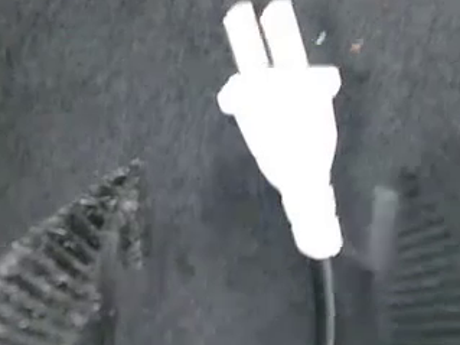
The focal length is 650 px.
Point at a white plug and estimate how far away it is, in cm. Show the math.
Position in the image: (279, 97)
Endpoints: (240, 129), (336, 128)
Apparent span = √((336 − 240)² + (129 − 128)²) = 96 px
Actual span ≈ 2.0 cm
Depth = focal length × actual span / apparent span = 650 × 2.0 / 96 = 13.5 cm
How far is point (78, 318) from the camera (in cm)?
9.0
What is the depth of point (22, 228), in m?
0.147
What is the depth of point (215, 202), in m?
0.144
